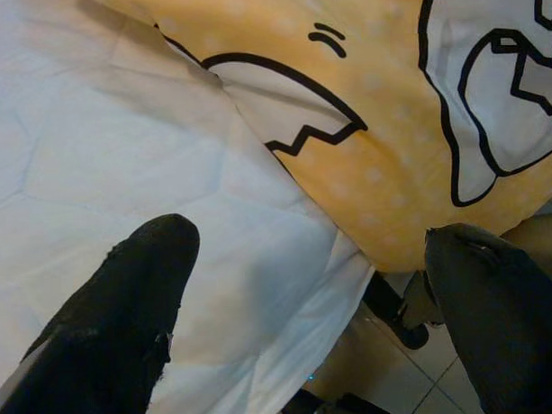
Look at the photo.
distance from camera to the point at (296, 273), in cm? About 25.6cm.
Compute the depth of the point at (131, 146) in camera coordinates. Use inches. It's 9.5in away.
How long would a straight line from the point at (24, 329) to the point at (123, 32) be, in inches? About 8.3in apart.
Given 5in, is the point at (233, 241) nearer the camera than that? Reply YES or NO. NO.
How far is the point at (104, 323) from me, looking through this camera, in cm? Around 6.1cm.
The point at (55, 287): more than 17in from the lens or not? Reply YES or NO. NO.
